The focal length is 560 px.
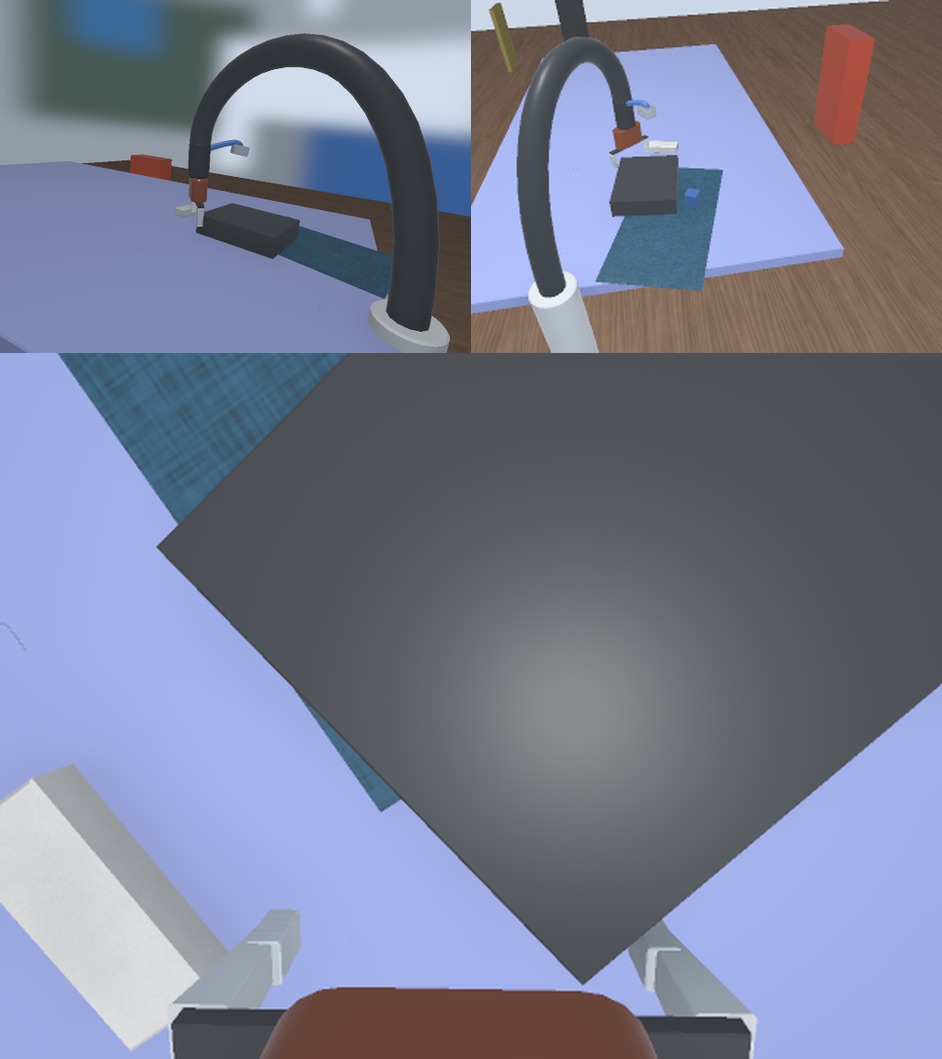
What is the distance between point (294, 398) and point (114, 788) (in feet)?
0.454

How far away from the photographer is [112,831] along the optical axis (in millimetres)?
182

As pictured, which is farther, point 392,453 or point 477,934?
point 477,934

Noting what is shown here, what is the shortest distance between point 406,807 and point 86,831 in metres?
0.097

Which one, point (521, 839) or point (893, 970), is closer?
point (521, 839)

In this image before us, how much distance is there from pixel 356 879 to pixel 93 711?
10.3 cm

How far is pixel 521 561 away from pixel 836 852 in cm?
15.3

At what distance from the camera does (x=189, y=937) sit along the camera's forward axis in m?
0.183

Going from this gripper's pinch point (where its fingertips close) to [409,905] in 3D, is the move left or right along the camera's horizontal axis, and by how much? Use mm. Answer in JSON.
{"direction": "left", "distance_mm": 19}

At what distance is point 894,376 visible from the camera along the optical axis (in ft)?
0.426

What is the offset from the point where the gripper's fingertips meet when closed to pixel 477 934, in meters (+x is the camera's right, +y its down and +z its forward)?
(0.004, 0.011, 0.026)

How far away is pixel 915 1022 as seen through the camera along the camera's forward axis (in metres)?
0.202

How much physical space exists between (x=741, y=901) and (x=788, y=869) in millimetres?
19

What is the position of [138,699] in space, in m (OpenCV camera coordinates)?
(-0.108, -0.002, 0.184)

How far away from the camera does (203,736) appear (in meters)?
0.186

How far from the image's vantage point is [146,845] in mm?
190

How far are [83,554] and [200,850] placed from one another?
10.2cm

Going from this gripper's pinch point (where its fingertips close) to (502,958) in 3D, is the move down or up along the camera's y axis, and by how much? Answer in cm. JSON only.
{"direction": "down", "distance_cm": 2.0}

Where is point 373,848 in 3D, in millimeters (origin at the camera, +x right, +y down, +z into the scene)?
(-33, 48, 191)

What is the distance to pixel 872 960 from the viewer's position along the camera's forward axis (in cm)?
19.9

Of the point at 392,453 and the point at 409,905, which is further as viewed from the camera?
the point at 409,905

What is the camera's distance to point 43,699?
183 mm

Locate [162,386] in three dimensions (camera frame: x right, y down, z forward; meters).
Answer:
(-0.093, -0.097, 0.171)

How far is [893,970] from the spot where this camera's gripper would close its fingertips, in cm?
15.6

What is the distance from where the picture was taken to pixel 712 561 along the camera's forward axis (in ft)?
0.443
